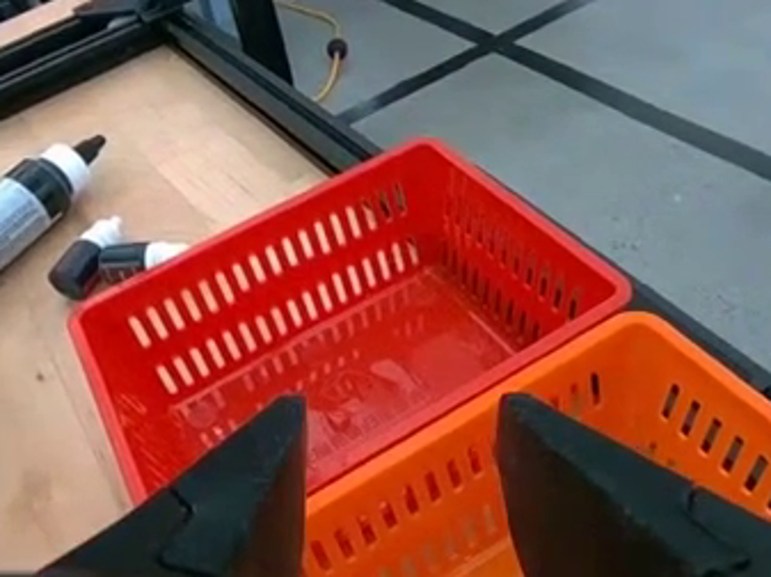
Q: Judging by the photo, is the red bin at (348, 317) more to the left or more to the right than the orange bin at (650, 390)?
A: Left
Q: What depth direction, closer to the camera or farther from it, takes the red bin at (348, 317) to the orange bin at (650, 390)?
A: Closer
